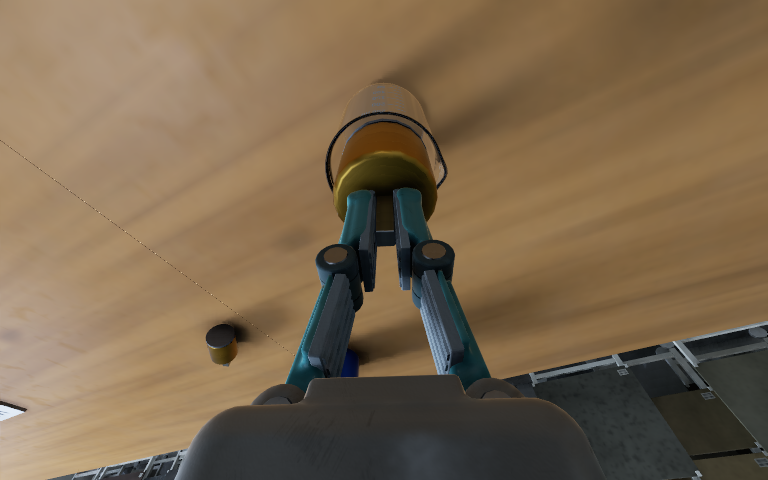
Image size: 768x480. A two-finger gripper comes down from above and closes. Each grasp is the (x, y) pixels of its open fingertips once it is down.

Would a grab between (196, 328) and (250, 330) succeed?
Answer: Yes

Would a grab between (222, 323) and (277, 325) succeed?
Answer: No

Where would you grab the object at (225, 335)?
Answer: [[198, 333], [256, 343]]

